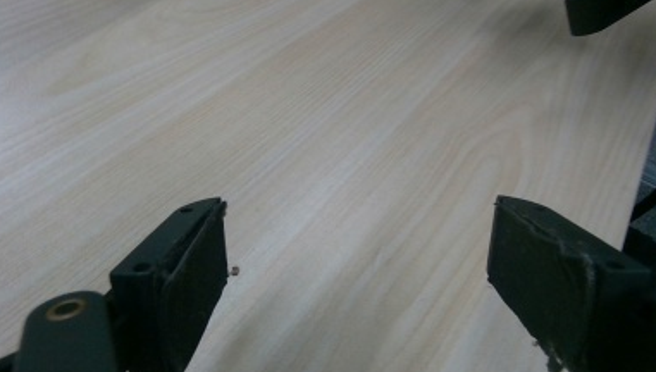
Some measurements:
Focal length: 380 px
When you look at this photo, can you tell me which of the two, the spot at pixel 136,241 or the spot at pixel 355,14, is positioned farther away from the camera that took it? -> spot at pixel 355,14
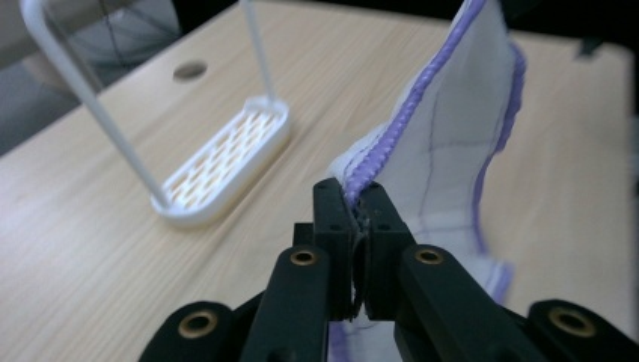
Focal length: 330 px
When you look at this photo, can you tell me which of the two, the spot at pixel 204,147 or the spot at pixel 550,296, is positioned farther away from the camera that took it? -> spot at pixel 204,147
